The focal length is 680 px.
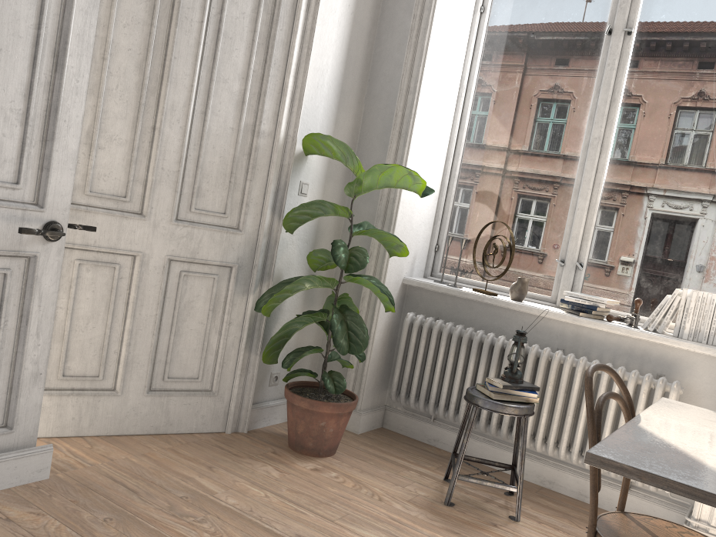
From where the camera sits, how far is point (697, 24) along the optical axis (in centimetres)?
356

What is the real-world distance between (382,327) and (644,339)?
56.3 inches

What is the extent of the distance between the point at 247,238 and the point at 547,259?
1.72 m

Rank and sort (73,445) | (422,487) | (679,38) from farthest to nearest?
1. (679,38)
2. (422,487)
3. (73,445)

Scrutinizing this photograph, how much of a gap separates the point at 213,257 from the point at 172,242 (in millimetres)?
225

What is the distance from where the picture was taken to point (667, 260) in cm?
360

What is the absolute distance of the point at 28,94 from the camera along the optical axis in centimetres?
244

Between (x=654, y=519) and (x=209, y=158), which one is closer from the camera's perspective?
(x=654, y=519)

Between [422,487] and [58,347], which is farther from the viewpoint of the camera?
[422,487]

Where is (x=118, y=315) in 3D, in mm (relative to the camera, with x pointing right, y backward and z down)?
(-1133, -3230, 224)

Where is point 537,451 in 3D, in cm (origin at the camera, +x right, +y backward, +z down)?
(93, -353, 95)

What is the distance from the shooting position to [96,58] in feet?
9.86

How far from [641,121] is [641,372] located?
4.43ft

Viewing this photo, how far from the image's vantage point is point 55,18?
2472mm

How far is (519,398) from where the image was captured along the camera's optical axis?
3215mm

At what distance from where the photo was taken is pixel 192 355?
11.4ft

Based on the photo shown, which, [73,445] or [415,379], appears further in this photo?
[415,379]

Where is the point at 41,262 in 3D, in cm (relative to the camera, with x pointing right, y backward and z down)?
(-119, -258, -2)

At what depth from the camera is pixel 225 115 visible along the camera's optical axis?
3.36 m

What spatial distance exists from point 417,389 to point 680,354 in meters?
1.41

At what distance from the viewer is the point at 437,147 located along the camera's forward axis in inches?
164

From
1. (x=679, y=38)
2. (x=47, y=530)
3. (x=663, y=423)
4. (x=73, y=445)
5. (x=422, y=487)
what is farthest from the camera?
(x=679, y=38)

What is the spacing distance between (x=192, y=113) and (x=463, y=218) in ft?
5.90
